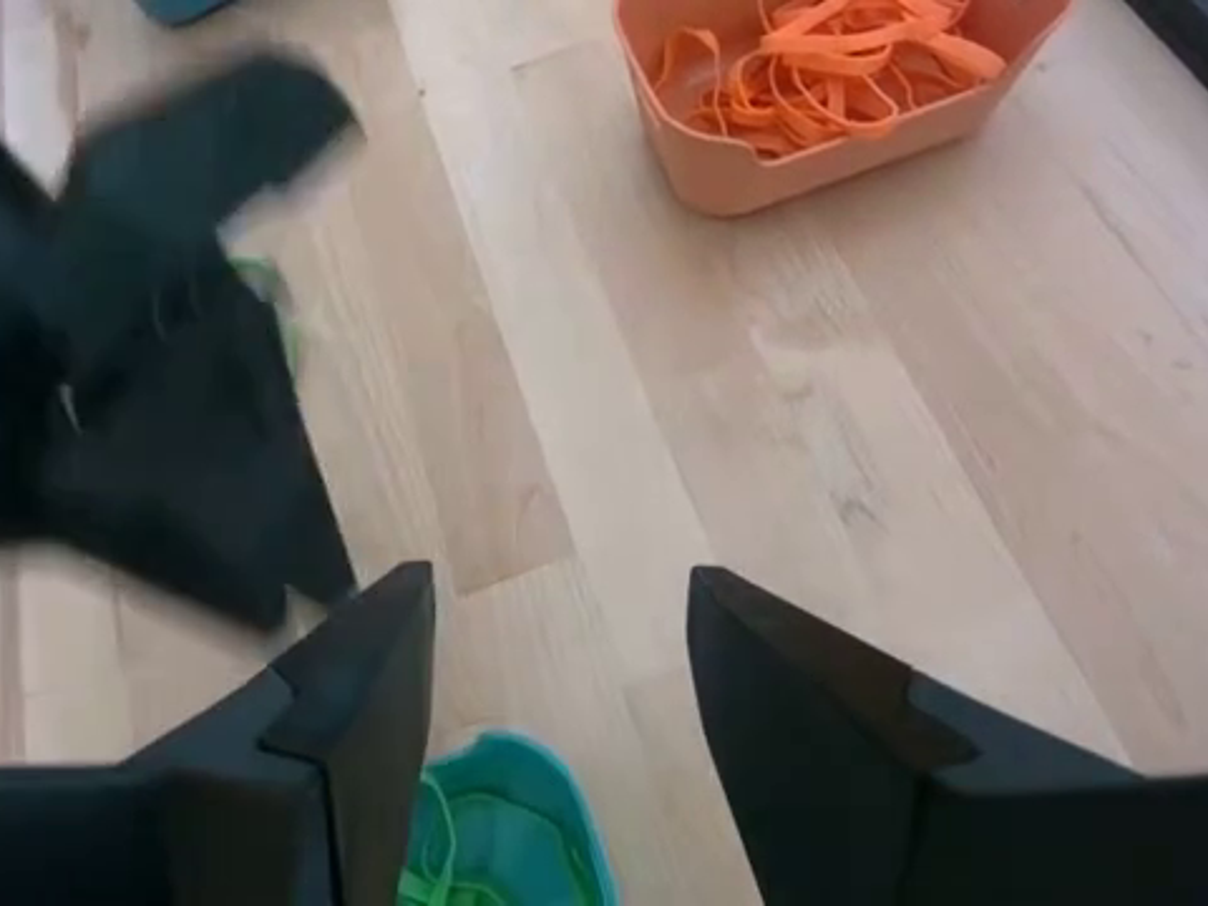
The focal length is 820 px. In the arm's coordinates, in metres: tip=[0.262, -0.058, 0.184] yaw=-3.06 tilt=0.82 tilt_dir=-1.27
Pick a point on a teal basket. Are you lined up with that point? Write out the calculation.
Teal basket: pixel (507, 851)
Spot straight below the gripper: (655, 739)
Error right in the image ≈ -0.051 m
Error up in the image ≈ -0.035 m
Image right, in the arm's axes = (cos(yaw), sin(yaw)) = (cos(-3.06), sin(-3.06)) = (-0.997, -0.082)
Image up, in the arm's axes = (-sin(yaw), cos(yaw)) = (0.082, -0.997)
Move = error right * image right + error up * image up = -0.051 * (-0.997, -0.082) + (-0.035) * (0.082, -0.997) = (0.048, 0.039) m
Goal = tip + move = (0.262, -0.058) + (0.048, 0.039) = (0.310, -0.019) m
Distance to move = sqrt(0.048^2 + 0.039^2) = 0.062 m
Lined up (within 0.02 m)? 0.062 >= 0.02, so no
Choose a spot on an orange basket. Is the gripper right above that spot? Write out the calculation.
Orange basket: pixel (726, 179)
Spot straight below the gripper: (655, 739)
Error right in the image ≈ 0.046 m
Error up in the image ≈ 0.201 m
Image right, in the arm's axes = (cos(yaw), sin(yaw)) = (cos(-3.06), sin(-3.06)) = (-0.997, -0.082)
Image up, in the arm's axes = (-sin(yaw), cos(yaw)) = (0.082, -0.997)
Move = error right * image right + error up * image up = 0.046 * (-0.997, -0.082) + 0.201 * (0.082, -0.997) = (-0.029, -0.204) m
Goal = tip + move = (0.262, -0.058) + (-0.029, -0.204) = (0.233, -0.262) m
Distance to move = sqrt((-0.029)^2 + (-0.204)^2) = 0.206 m
Lined up (within 0.02 m)? 0.206 >= 0.02, so no
